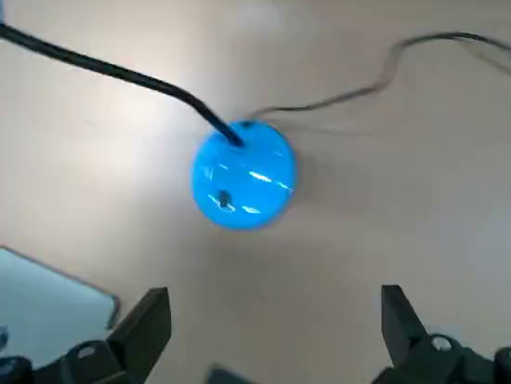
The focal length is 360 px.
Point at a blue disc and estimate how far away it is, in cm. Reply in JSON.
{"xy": [242, 184], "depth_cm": 41.8}
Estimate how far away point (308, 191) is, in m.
0.422
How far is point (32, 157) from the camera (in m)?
0.527
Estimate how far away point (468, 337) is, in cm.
35.2
